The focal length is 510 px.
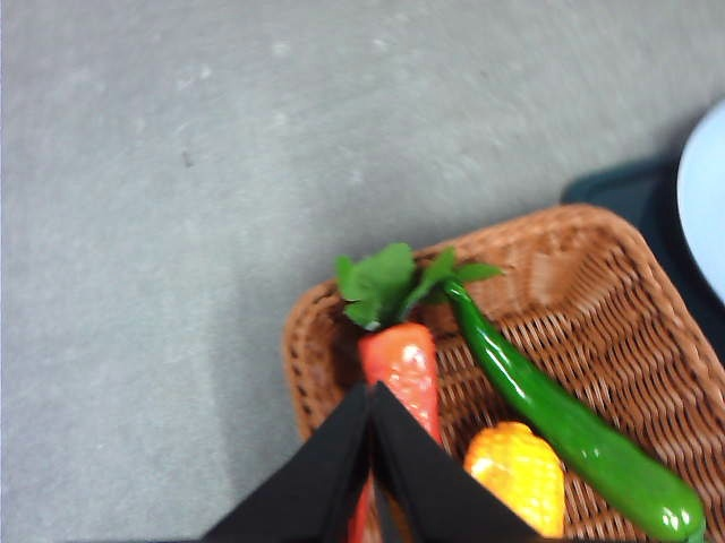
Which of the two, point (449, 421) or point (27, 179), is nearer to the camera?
point (449, 421)

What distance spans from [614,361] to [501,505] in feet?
0.804

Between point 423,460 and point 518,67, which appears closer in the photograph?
point 423,460

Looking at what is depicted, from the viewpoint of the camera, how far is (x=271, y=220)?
14.90 inches

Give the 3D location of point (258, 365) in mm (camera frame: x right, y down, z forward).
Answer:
(-77, 62, 336)

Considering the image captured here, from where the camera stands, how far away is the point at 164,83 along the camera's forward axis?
1.457 feet

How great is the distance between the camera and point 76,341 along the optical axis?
354 mm

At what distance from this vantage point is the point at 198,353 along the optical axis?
0.343 metres

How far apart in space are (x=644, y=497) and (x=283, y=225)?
273 millimetres

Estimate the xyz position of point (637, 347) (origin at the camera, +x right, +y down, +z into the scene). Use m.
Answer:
(0.140, 0.042, 0.278)

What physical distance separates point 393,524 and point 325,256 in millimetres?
281

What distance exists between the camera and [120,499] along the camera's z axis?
1.017 feet

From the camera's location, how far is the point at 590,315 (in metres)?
0.303

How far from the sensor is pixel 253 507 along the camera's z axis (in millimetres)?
74

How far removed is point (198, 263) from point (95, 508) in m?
0.165

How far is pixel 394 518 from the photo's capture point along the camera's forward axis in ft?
0.282

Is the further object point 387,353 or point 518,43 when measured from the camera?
point 518,43

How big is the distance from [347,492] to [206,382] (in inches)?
10.89

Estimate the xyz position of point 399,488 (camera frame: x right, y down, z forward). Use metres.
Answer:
(0.003, 0.034, 0.080)

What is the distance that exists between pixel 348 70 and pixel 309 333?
0.254m

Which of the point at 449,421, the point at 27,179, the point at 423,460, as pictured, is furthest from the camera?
the point at 27,179

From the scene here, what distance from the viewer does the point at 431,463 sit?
86mm

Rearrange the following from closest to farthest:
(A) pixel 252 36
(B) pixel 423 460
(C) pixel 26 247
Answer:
1. (B) pixel 423 460
2. (C) pixel 26 247
3. (A) pixel 252 36
